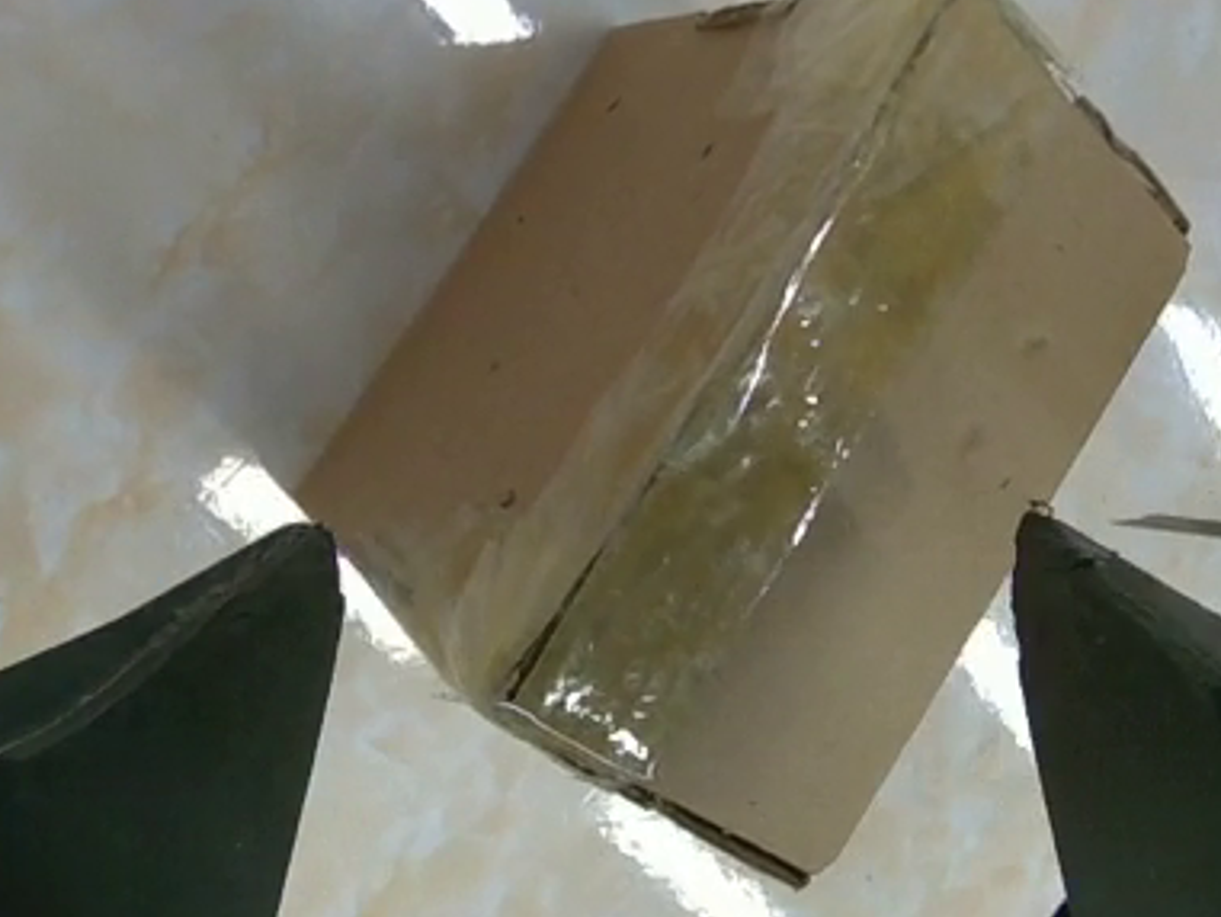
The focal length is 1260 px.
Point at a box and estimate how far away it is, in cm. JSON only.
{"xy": [805, 302], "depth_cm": 15.3}
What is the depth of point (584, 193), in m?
0.209
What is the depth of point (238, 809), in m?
0.116
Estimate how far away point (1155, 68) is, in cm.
32.1
